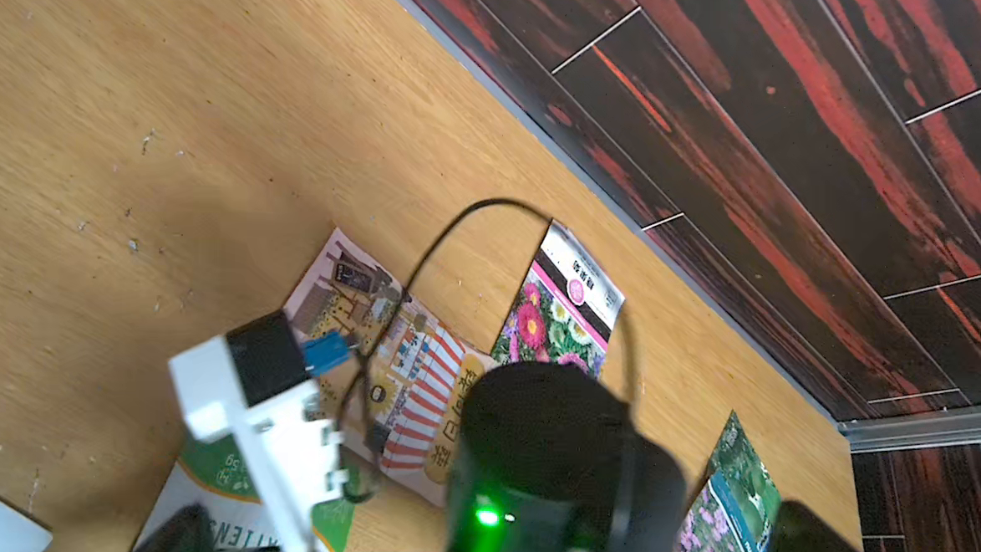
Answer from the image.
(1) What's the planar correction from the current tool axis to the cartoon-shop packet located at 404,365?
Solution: The alignment correction needed for the cartoon-shop packet located at 404,365 in the end effector's frame is 2.1in left and 7.1in down.
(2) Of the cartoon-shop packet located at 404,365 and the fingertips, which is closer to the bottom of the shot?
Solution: The fingertips are nearer the bottom of the shot than the cartoon-shop packet located at 404,365.
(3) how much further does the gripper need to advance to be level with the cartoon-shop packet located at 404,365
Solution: That'd be 9.6in.
